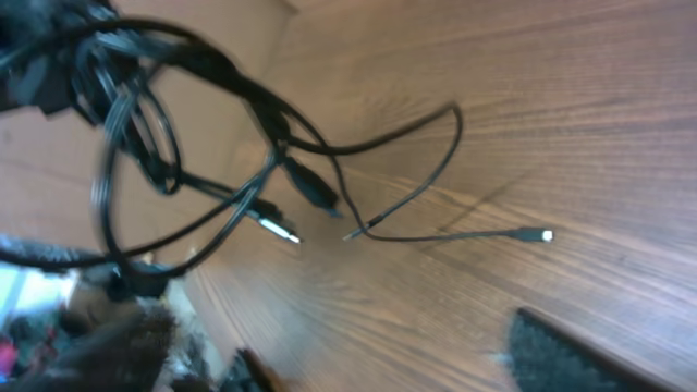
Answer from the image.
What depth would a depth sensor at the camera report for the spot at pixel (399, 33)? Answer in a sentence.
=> Its depth is about 59.1 cm.
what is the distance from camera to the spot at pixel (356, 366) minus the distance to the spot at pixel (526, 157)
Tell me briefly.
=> Looks like 7.8 cm.
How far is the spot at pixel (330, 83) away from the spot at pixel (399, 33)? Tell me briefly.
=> ~17.4 cm
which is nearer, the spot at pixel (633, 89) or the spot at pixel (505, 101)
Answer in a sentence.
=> The spot at pixel (633, 89) is the nearer one.
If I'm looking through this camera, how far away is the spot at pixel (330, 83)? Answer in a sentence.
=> It's about 70.7 cm away.
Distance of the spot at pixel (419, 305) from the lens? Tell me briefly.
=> Maybe 40.4 cm.
